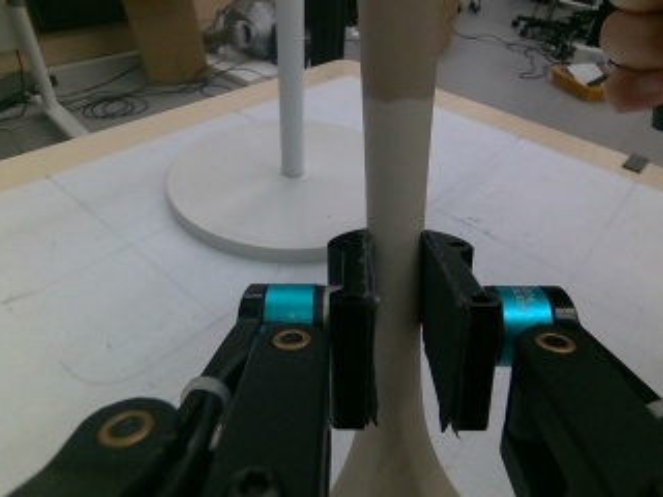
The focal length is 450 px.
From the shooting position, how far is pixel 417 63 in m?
0.092

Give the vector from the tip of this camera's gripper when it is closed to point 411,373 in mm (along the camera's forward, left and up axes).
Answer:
(4, -6, -25)

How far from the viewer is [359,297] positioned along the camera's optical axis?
0.262 feet

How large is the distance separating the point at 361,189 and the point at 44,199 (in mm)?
253

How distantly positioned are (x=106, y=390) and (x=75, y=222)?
159 mm

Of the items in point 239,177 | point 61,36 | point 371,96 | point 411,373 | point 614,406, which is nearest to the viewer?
point 614,406

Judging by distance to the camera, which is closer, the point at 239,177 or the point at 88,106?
the point at 239,177

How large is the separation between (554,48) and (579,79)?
93.2 centimetres

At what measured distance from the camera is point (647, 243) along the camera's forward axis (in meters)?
0.361

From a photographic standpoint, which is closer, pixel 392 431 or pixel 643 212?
pixel 392 431

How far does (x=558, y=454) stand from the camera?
5.6 cm

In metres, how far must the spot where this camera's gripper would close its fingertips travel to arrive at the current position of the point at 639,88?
0.101

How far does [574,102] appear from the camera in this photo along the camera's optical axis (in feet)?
8.267

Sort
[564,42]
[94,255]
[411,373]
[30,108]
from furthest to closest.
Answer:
[564,42] → [30,108] → [94,255] → [411,373]

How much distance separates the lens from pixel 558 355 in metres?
0.067

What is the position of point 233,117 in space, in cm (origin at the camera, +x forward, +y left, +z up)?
(50.0, 10.7, 14.5)

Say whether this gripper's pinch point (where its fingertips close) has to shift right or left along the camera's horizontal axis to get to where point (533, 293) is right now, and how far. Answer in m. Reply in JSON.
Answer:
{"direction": "right", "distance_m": 0.023}

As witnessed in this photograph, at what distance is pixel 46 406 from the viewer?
0.756 feet

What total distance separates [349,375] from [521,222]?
0.335 m

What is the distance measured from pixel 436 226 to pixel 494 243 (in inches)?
1.86

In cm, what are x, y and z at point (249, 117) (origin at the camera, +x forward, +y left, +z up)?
(50.2, 9.0, 14.6)

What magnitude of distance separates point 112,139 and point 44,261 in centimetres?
19.0

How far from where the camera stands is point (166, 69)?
223.1cm

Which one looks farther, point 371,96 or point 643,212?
point 643,212

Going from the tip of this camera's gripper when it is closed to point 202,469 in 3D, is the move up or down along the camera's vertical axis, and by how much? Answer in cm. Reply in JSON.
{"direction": "down", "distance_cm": 2.1}

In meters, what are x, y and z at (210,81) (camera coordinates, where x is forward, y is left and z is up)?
(2.312, 0.613, 0.849)

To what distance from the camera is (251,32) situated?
8.050ft
